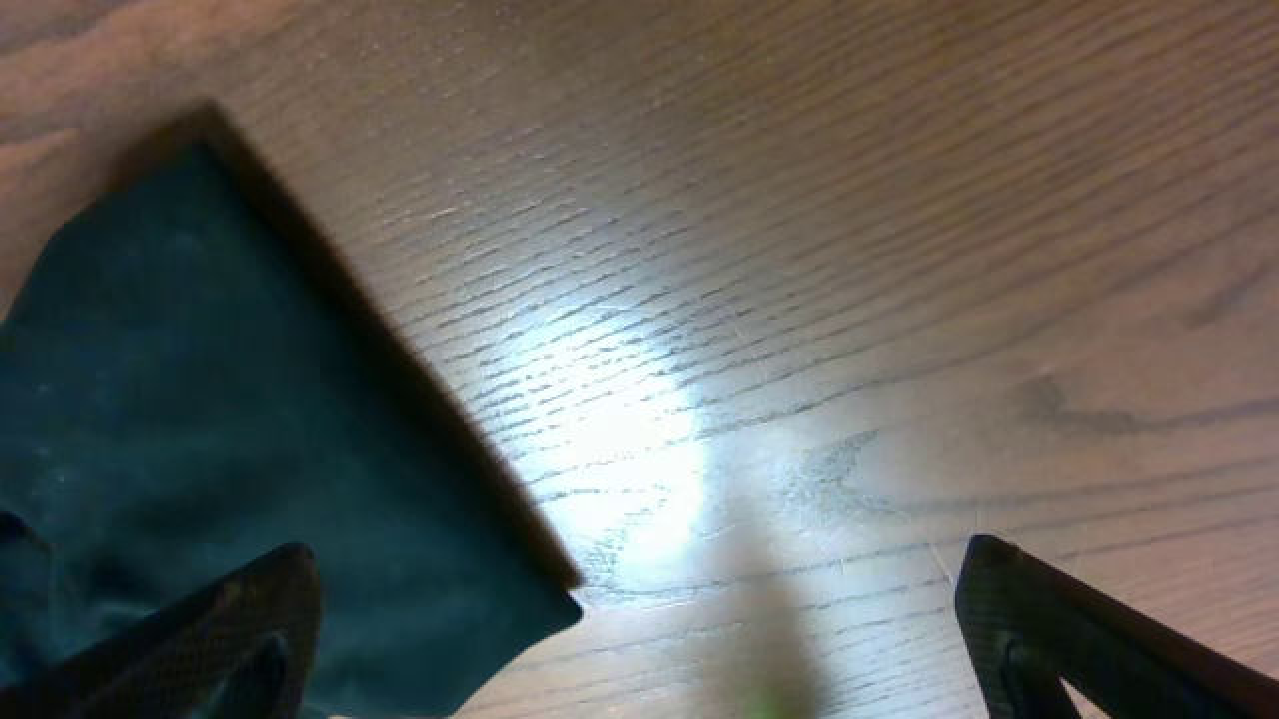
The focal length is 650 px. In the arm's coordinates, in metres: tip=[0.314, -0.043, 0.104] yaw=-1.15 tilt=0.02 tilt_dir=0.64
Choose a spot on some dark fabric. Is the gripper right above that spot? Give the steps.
Dark fabric: pixel (210, 440)
Spot straight below the gripper: (637, 318)
Error right in the image ≈ -0.143 m
Error up in the image ≈ -0.042 m
Image right, in the arm's axes = (cos(yaw), sin(yaw)) = (cos(-1.15), sin(-1.15)) = (0.408, -0.913)
Image up, in the arm's axes = (-sin(yaw), cos(yaw)) = (0.913, 0.408)
Move = error right × image right + error up × image up = -0.143 × (0.408, -0.913) + (-0.042) × (0.913, 0.408) = (-0.097, 0.113) m
Target = tip + move = (0.314, -0.043) + (-0.097, 0.113) = (0.217, 0.070) m
Distance to move = √((-0.097)² + 0.113²) = 0.149 m
Lined up (within 0.02 m)? 0.149 ≥ 0.02, so no
